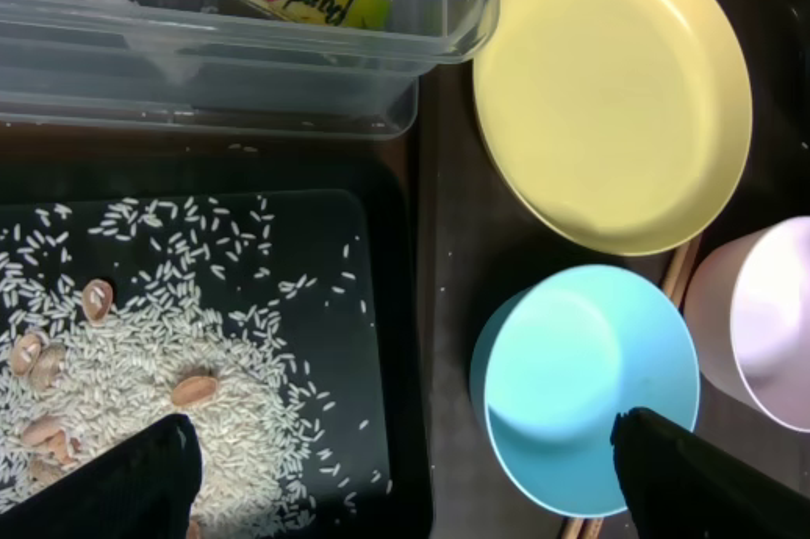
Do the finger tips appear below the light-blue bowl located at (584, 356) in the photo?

Yes.

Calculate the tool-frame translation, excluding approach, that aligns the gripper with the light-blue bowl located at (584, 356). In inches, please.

4.1 inches right; 4.2 inches down.

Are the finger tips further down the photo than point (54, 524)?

No.

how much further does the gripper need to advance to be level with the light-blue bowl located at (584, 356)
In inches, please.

6.5 inches.

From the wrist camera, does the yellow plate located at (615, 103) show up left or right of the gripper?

Right.

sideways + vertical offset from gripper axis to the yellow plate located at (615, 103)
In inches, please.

5.1 inches right; 0.9 inches up.

